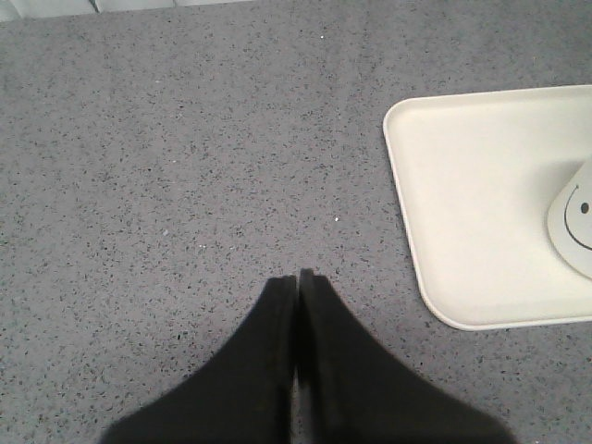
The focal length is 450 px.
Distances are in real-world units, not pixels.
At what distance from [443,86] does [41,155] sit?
39.6 centimetres

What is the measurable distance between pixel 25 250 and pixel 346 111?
309 millimetres

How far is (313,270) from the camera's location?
0.358 meters

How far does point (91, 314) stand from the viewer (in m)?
0.347

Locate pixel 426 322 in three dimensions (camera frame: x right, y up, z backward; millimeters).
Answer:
(96, -89, -336)

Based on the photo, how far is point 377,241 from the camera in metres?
0.372

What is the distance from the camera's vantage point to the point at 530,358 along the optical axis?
321 millimetres

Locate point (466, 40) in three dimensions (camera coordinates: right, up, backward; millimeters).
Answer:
(184, 175, -495)

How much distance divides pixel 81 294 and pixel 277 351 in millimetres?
322

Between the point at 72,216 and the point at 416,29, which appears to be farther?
the point at 416,29

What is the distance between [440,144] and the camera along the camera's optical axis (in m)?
0.419

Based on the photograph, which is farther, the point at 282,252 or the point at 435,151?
the point at 435,151

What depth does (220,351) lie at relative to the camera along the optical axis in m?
0.082

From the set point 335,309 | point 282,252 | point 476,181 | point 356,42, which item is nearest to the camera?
point 335,309

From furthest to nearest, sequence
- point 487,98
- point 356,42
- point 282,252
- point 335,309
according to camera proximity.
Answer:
point 356,42
point 487,98
point 282,252
point 335,309

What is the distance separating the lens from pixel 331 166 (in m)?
0.413

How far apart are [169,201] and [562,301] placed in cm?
32.3

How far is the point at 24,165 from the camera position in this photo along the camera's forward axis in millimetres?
424

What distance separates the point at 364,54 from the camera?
1.604 feet

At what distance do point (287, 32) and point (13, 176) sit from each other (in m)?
0.312

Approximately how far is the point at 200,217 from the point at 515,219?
264mm

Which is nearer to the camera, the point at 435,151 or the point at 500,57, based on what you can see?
the point at 435,151

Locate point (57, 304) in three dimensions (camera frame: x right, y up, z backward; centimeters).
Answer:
(-18.4, -7.9, -35.2)
